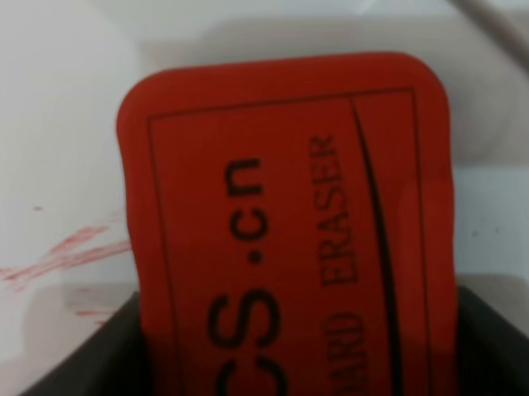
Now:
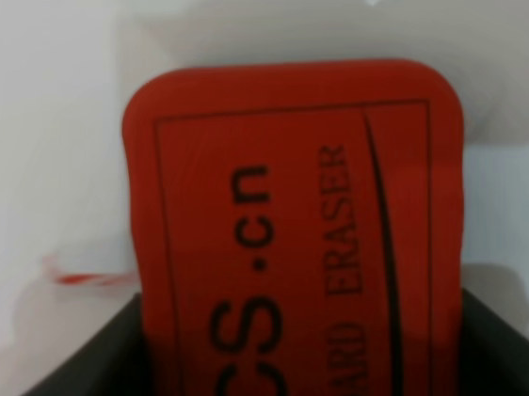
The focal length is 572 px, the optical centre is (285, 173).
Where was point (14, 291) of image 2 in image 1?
out of view
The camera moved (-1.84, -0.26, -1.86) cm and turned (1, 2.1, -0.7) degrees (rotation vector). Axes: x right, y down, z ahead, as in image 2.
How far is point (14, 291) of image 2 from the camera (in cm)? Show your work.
In image 1: out of view, so can't triangulate
Depth by eye: about 12.8 cm
